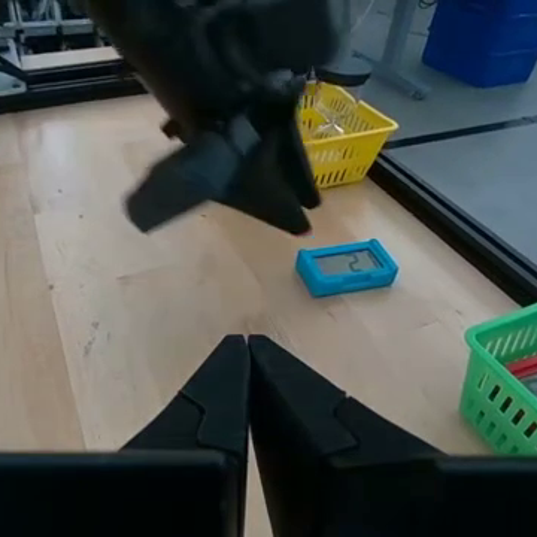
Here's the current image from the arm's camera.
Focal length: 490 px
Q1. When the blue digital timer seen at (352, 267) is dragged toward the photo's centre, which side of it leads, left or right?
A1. Left

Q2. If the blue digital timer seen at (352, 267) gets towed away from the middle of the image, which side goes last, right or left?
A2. Left

